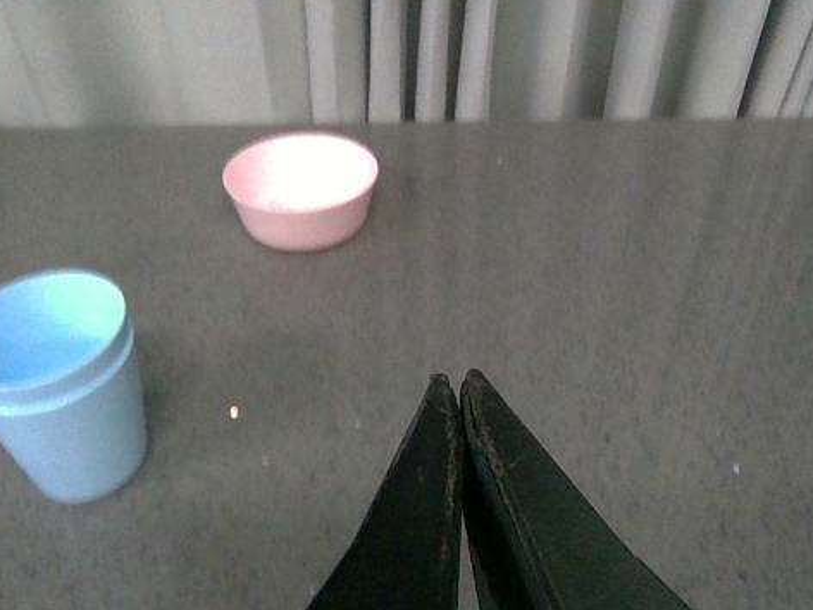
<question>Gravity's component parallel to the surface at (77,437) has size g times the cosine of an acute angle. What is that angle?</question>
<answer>About 5 degrees</answer>
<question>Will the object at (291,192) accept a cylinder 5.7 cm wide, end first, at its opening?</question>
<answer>Yep</answer>
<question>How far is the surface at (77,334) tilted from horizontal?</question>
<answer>About 83 degrees</answer>
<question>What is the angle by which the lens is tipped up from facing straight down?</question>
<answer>About 50 degrees</answer>
